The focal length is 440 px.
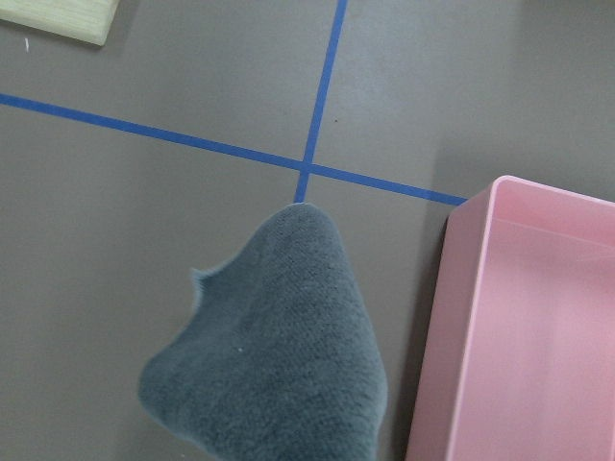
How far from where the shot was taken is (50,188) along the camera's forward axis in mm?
427

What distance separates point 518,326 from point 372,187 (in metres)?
0.21

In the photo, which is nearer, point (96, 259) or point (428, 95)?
point (96, 259)

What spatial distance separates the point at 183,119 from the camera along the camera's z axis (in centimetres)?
45.1

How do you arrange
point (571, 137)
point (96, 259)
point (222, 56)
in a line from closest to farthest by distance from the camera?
point (96, 259), point (222, 56), point (571, 137)

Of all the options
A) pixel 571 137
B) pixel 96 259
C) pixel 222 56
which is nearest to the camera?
pixel 96 259

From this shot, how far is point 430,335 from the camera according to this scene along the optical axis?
0.44 metres

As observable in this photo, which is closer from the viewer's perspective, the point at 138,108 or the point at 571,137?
the point at 138,108

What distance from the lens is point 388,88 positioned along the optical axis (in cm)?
48.3

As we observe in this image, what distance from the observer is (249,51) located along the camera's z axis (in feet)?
1.54

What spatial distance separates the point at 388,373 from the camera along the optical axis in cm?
44.0

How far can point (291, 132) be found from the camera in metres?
0.46

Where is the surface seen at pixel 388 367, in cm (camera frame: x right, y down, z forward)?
(7.9, 13.7, 44.1)

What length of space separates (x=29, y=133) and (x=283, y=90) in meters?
0.25

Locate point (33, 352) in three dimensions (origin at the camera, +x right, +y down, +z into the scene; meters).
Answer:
(-0.254, 0.114, 0.408)

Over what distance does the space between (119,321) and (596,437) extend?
499mm

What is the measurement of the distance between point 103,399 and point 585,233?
51.2 cm

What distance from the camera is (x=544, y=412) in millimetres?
457

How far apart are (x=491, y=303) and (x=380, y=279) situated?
121mm

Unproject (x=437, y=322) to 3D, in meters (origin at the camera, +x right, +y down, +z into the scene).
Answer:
(0.125, 0.090, 0.429)

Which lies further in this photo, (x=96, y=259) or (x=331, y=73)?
(x=331, y=73)

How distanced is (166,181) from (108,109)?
0.306ft

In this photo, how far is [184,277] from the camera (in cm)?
43.3
